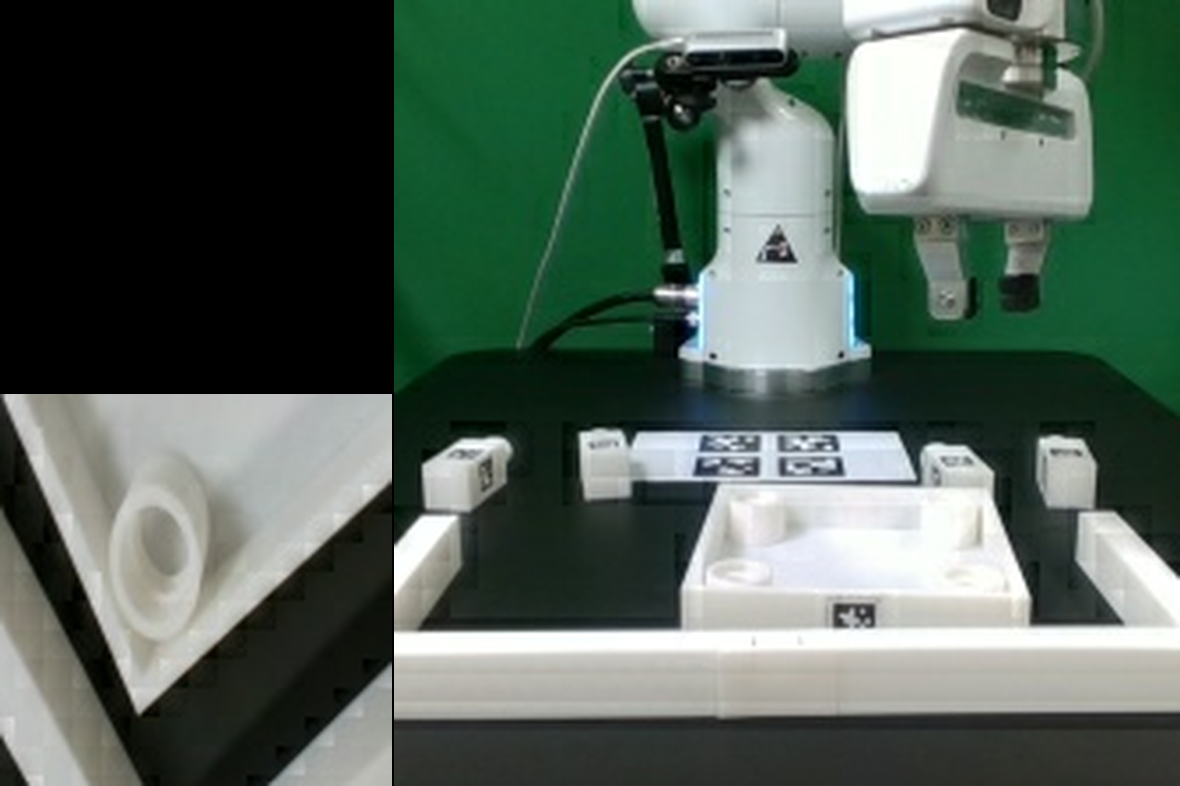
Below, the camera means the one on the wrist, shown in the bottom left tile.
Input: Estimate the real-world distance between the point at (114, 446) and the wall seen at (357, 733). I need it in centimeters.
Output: Best guess: 11.0 centimeters.
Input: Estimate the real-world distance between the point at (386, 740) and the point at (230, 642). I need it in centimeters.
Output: Best guess: 6.3 centimeters.
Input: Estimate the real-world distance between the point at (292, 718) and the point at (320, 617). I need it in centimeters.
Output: Best guess: 2.8 centimeters.
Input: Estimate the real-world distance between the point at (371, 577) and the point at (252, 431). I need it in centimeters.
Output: Best guess: 5.6 centimeters.
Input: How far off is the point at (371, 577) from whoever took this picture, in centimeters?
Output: About 21.6 centimeters from the camera.
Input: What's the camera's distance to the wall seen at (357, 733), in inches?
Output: Roughly 8.6 inches.
